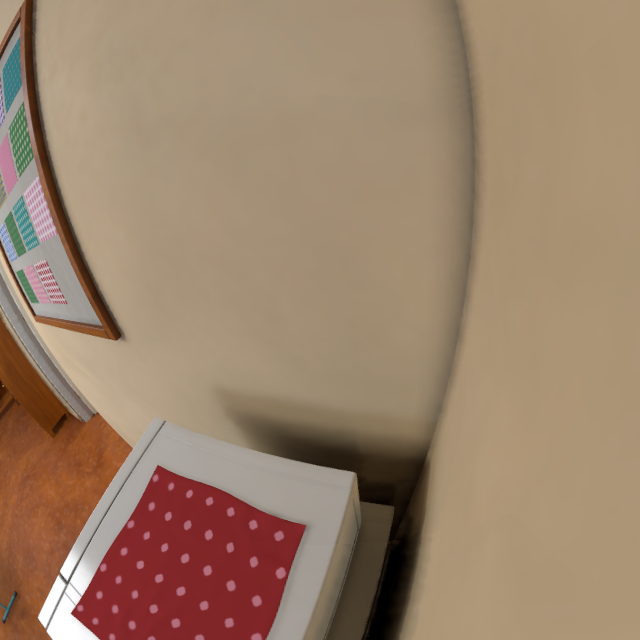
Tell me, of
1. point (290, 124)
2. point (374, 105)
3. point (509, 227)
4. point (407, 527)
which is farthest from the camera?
point (407, 527)

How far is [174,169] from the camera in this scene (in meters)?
0.26

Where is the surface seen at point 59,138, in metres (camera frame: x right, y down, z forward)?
(-0.420, -0.292, 0.254)

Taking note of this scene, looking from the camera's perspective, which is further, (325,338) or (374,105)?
(325,338)

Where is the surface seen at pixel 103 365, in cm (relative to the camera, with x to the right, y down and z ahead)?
(-63.9, 13.4, 66.9)

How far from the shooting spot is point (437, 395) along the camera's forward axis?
348 mm

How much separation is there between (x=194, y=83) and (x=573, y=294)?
1.071ft

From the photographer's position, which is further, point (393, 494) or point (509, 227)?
point (393, 494)

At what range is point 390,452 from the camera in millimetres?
467

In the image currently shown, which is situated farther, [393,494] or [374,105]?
[393,494]

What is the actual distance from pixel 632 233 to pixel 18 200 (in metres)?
0.89

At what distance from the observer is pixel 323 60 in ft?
0.54

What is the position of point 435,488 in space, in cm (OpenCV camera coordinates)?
(14.0, 20.4, 28.6)

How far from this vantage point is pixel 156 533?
0.836 feet

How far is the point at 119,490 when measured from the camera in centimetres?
30.7

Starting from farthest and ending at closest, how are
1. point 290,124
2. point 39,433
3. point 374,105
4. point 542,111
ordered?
point 39,433
point 290,124
point 374,105
point 542,111

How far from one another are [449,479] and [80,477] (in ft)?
7.96

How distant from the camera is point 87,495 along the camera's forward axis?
1.24 meters

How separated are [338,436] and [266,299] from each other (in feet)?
0.94

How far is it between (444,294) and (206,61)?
32.9 centimetres

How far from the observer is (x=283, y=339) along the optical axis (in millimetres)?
364

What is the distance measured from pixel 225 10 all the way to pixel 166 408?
2.646 feet

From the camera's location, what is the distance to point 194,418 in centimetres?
63.3
